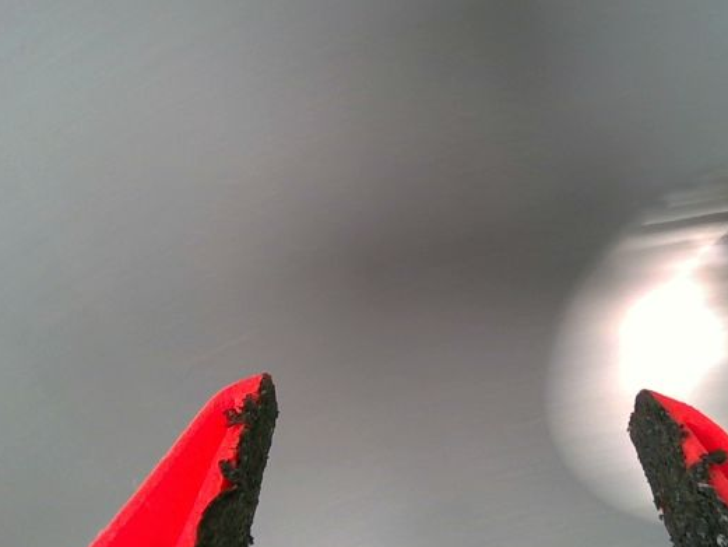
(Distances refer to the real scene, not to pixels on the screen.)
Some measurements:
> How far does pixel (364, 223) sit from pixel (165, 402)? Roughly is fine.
9 centimeters.
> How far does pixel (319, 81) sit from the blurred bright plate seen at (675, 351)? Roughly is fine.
13 centimeters.
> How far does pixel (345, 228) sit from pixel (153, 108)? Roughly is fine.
6 centimeters.
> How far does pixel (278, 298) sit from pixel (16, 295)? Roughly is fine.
8 centimeters.
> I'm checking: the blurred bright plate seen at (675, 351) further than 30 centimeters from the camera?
No.
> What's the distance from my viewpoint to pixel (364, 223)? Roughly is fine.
15 centimeters.
